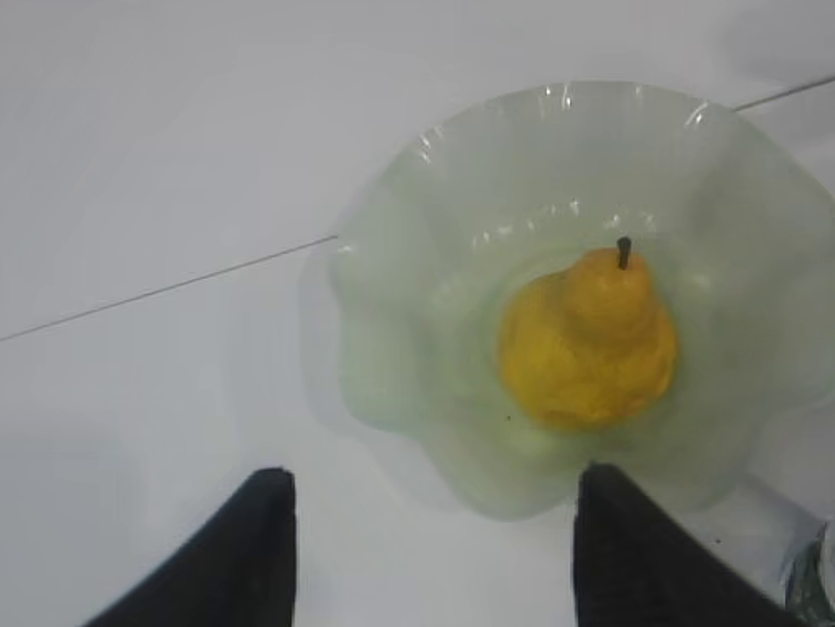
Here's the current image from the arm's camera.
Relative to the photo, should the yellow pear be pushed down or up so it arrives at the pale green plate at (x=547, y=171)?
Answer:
up
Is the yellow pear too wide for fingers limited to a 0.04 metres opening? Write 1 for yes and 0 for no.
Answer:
1
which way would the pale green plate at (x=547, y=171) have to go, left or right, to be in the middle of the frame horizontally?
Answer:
left
